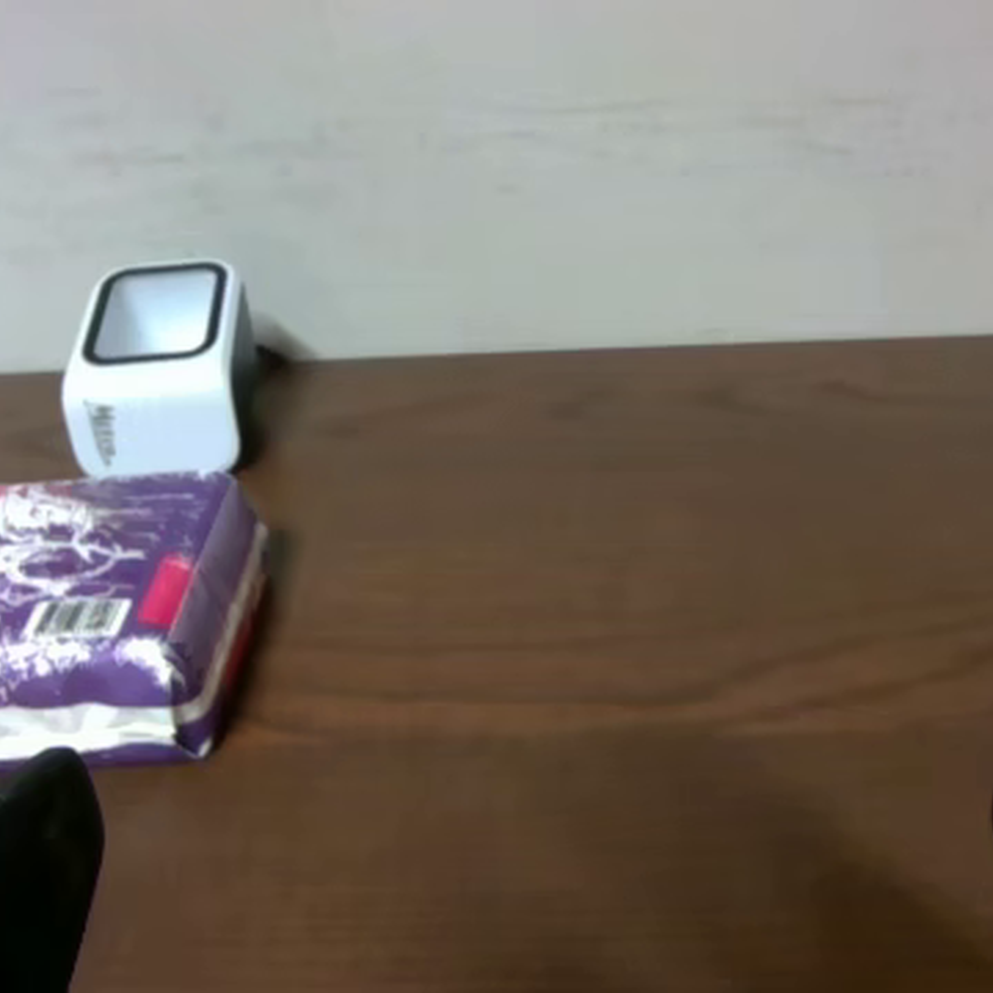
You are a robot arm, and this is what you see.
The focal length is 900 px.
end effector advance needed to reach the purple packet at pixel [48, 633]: 176 millimeters
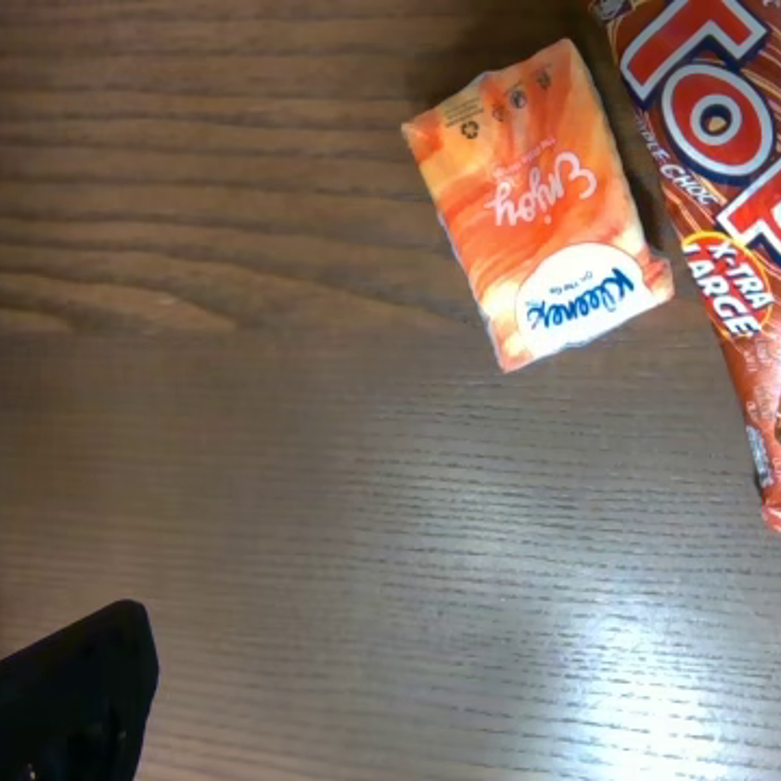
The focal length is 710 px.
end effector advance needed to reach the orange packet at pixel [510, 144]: 122 millimeters
